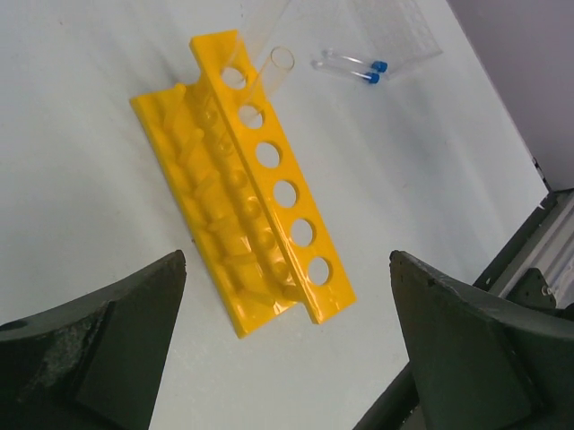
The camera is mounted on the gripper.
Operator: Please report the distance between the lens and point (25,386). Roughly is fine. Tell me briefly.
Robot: The z-distance from the camera to point (25,386) is 6 cm.
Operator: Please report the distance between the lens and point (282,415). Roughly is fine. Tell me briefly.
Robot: The z-distance from the camera to point (282,415) is 33 cm.
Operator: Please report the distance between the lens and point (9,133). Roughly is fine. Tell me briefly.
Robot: The z-distance from the camera to point (9,133) is 27 cm.
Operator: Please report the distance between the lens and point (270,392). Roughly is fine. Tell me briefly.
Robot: The z-distance from the camera to point (270,392) is 32 cm.
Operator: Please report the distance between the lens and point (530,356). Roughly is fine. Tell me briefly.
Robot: The z-distance from the camera to point (530,356) is 6 cm.
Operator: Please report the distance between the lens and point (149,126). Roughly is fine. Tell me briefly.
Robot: The z-distance from the camera to point (149,126) is 30 cm.
